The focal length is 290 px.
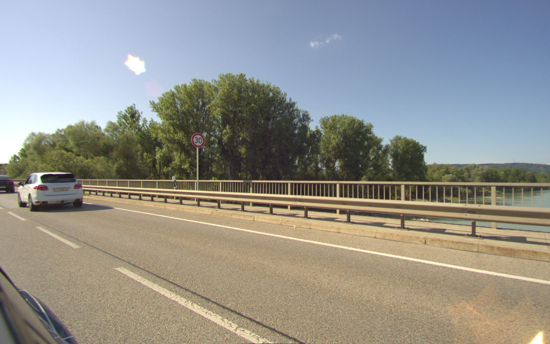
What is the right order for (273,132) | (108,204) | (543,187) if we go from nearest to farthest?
1. (543,187)
2. (108,204)
3. (273,132)

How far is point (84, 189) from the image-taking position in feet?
42.2

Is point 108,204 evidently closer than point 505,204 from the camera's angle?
No

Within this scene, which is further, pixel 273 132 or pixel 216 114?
pixel 273 132

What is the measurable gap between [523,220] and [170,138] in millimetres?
78433

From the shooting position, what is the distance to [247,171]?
7337 cm

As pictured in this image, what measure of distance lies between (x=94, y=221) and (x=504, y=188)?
11478 millimetres

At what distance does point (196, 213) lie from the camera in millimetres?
10693

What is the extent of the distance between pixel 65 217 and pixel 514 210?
13.6 meters

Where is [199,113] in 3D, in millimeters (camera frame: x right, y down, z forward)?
(-19515, -15248, 78573)

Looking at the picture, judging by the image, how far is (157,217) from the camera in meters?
10.3

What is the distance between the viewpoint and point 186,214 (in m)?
10.7

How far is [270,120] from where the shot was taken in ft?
262

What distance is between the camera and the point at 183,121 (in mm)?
74923

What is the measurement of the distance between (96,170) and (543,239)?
5403 cm

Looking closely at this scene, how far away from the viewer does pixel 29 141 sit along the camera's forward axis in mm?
75087

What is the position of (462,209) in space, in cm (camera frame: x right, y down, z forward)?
(368, 72, 548)

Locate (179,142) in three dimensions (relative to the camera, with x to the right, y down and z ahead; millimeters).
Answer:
(-24861, -7561, 77925)

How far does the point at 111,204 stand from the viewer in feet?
51.0

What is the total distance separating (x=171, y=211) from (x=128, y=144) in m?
58.5

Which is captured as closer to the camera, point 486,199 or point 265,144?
point 486,199

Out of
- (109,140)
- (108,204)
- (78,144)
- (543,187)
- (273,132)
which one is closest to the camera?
(543,187)

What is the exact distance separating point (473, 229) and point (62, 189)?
47.5ft
